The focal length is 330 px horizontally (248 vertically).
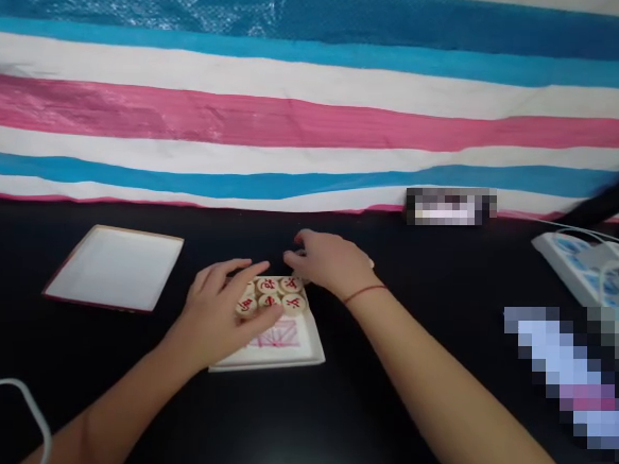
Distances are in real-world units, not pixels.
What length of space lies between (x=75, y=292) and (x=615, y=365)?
0.652 m

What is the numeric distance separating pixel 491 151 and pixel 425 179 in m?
0.102

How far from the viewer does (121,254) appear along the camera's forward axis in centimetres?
40.2

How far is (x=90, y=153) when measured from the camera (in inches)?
12.76

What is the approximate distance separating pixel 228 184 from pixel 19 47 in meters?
0.288

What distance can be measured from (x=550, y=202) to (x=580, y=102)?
32.8 centimetres

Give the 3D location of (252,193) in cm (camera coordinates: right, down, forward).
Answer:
(-7.9, -7.1, 46.2)

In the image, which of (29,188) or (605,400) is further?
(605,400)

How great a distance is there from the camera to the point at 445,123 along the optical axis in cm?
41.3

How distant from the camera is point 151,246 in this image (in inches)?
16.38

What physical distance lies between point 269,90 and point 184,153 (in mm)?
132

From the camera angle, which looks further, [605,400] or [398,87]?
[605,400]

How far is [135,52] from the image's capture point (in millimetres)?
244

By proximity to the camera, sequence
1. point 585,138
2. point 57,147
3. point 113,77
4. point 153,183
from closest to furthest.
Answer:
point 113,77, point 57,147, point 153,183, point 585,138

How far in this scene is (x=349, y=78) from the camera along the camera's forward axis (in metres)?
0.298

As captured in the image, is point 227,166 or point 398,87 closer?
point 398,87

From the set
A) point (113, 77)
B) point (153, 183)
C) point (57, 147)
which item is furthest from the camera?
point (153, 183)

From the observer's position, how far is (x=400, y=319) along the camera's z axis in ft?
1.142

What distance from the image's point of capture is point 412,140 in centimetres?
42.5

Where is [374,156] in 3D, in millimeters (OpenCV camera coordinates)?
(83, -128, 436)

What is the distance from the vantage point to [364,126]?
0.379m

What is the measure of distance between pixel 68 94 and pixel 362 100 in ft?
0.984

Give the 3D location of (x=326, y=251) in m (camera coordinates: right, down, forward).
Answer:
(0.015, 0.024, 0.382)
